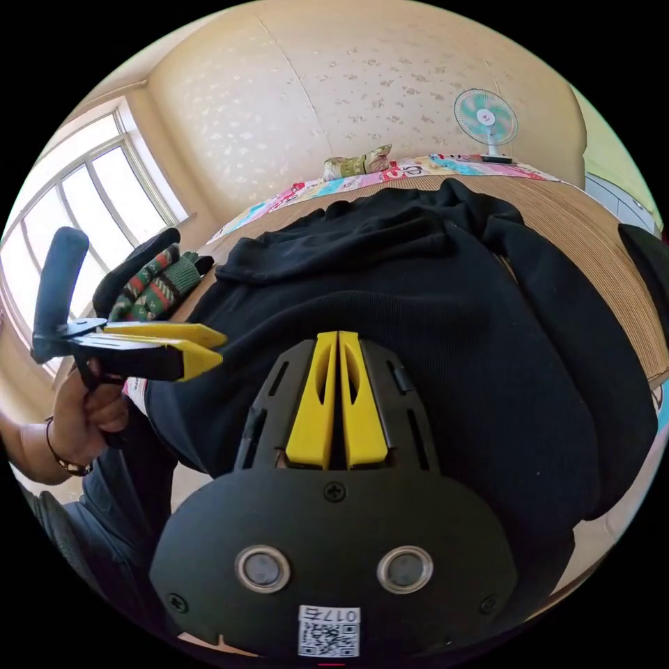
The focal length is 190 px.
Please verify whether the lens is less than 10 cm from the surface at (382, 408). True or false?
True
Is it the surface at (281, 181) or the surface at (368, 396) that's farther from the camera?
surface at (281, 181)
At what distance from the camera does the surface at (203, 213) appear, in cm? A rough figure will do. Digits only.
145
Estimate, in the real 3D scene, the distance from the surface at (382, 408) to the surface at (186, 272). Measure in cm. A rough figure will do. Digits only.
60
